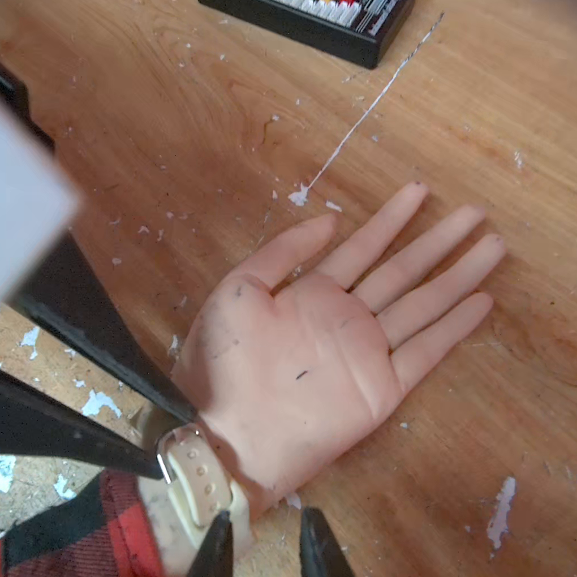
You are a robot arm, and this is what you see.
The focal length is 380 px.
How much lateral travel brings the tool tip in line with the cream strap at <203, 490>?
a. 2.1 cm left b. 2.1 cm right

a

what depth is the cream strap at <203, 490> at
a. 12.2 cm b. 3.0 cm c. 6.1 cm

a

